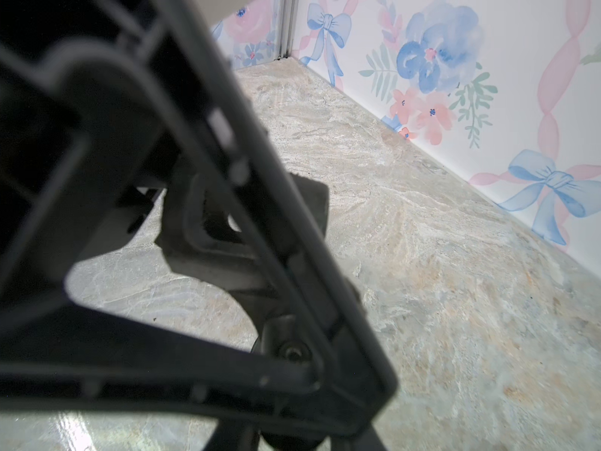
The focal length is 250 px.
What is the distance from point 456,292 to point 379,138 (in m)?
0.33

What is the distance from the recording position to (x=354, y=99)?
65.2cm

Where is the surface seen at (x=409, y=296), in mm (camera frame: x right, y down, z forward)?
(152, 92, 355)

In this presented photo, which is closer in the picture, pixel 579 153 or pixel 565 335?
pixel 565 335

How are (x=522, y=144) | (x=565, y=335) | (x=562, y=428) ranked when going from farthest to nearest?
(x=522, y=144), (x=565, y=335), (x=562, y=428)

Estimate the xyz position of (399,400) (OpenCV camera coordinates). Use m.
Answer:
(0.109, 0.181, 0.280)

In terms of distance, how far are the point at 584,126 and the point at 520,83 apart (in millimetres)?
109

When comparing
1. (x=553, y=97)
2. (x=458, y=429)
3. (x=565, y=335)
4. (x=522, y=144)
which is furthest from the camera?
(x=522, y=144)

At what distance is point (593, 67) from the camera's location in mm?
364

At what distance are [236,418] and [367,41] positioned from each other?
2.259 ft

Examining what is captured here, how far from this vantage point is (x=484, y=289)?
0.39 metres

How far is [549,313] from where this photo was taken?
38.4cm

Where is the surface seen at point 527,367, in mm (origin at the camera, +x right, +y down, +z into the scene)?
(294, 171, 329)

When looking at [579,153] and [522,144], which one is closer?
[579,153]

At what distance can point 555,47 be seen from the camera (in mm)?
382

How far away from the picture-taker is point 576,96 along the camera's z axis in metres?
0.39

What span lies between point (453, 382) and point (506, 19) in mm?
512

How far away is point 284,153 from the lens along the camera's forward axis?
0.48 metres

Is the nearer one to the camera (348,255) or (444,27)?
(348,255)

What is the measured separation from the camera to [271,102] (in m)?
0.56

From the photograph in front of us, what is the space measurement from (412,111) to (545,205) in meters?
0.30

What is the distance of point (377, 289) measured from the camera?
0.35 meters

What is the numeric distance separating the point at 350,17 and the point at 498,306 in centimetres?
61.6
